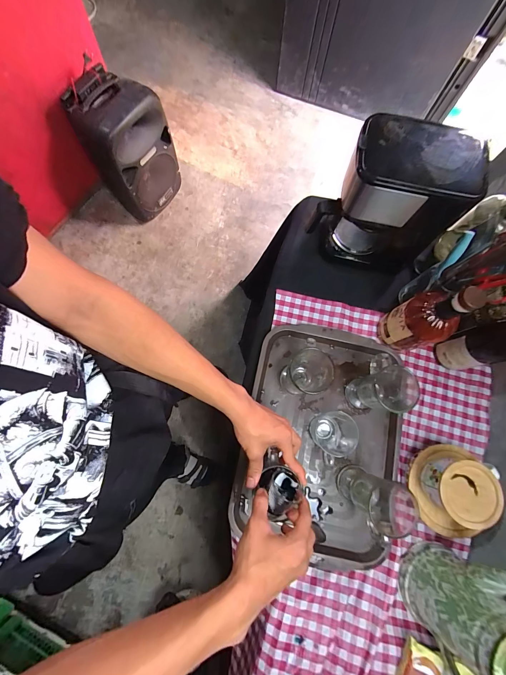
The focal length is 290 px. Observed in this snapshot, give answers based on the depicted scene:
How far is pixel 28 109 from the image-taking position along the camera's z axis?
0.94 m

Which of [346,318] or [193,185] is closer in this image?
[346,318]

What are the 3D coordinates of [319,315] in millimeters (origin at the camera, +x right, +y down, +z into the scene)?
(148, -50, 636)

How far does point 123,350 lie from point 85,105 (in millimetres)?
1047

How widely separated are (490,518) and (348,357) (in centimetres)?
33.4

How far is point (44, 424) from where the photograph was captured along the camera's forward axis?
9.86 inches

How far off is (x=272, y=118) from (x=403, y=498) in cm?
177.3

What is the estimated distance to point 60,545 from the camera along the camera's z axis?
306mm

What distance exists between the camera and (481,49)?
1.24 metres

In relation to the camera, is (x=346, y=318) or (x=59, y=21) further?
(x=59, y=21)

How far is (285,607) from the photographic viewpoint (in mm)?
472

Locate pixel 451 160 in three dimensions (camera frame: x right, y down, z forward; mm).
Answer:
(301, -268, 435)

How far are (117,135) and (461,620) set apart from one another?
1.43 m

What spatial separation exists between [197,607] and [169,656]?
3.9 centimetres

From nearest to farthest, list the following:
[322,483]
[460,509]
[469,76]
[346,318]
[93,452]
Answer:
[93,452]
[460,509]
[322,483]
[346,318]
[469,76]

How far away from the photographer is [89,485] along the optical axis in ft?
1.02

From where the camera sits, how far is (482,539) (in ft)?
1.72

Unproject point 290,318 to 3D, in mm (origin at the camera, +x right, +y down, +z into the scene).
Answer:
(83, -42, 633)

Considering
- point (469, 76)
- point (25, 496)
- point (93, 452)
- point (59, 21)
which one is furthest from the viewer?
point (469, 76)

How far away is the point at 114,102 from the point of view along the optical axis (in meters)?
0.94

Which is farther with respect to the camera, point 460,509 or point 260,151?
point 260,151

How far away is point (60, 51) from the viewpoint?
0.86m

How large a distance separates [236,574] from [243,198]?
1492 millimetres
